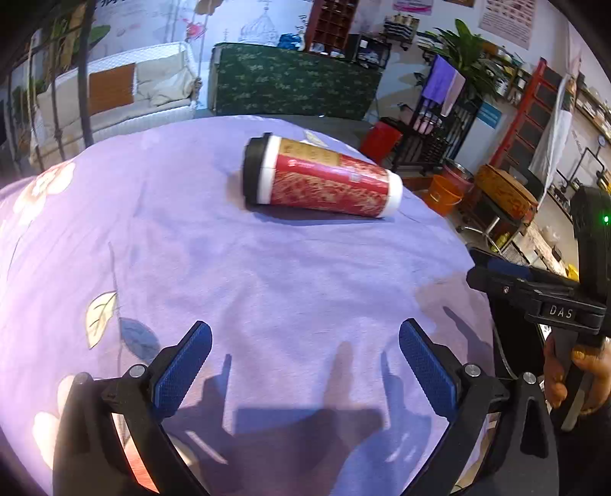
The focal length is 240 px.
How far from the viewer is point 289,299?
0.18 meters

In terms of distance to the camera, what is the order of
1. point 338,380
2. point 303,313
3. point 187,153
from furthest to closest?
point 187,153, point 303,313, point 338,380

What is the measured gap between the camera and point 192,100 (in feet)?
3.23

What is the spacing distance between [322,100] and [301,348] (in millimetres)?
2707

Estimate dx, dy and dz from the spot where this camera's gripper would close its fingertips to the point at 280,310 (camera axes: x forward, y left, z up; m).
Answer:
(0.043, 0.020, -0.006)

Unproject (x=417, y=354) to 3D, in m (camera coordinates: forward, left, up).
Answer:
(0.088, -0.049, -0.043)

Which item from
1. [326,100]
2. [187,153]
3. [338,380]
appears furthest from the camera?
[326,100]

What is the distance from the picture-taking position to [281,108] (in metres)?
2.05

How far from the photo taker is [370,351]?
6.05 inches

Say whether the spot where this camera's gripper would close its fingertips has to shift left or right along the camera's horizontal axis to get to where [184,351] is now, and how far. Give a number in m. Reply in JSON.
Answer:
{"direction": "left", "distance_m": 0.049}

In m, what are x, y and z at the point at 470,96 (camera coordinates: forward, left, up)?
(1.193, -1.313, 1.280)

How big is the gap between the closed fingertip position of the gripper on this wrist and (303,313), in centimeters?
4.7

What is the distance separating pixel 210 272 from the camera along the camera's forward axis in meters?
0.19

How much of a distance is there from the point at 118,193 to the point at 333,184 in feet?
0.88

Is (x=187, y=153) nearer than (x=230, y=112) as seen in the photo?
Yes

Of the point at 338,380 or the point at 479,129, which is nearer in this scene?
the point at 338,380

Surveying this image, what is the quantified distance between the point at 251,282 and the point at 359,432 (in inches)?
5.48

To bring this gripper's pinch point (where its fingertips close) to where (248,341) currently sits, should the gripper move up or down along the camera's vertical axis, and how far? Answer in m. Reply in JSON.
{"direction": "down", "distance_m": 0.025}

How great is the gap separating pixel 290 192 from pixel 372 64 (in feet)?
10.16

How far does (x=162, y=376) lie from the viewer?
6.1 centimetres

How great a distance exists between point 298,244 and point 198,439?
19.1 centimetres

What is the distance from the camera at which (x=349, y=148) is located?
0.42 meters

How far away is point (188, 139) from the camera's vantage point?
1.039ft

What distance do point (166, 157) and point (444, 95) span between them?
68.39 inches

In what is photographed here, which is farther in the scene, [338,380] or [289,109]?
[289,109]

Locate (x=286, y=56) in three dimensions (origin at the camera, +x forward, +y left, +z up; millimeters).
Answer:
(1626, 197, 1907)

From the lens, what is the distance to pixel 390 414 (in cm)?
12.4
